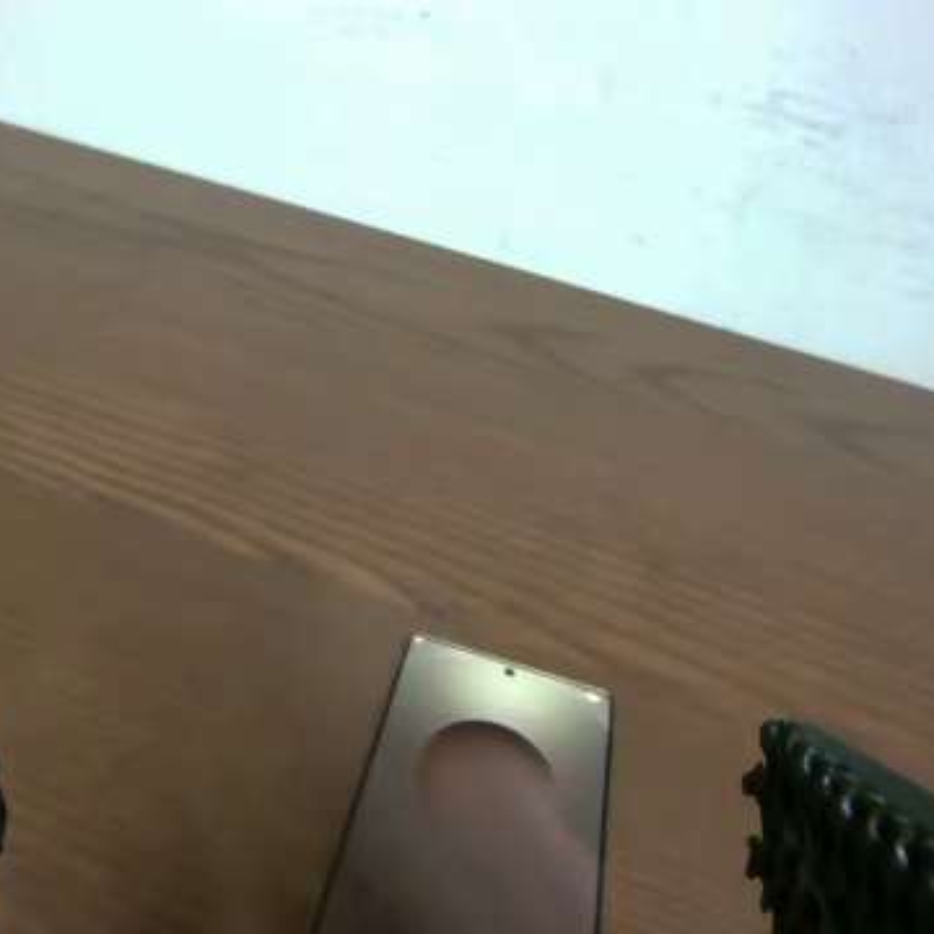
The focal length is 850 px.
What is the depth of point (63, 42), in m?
0.592
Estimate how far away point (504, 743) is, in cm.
28.0
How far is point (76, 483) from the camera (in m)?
0.346
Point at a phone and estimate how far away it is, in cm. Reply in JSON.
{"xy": [478, 815], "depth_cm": 26.0}
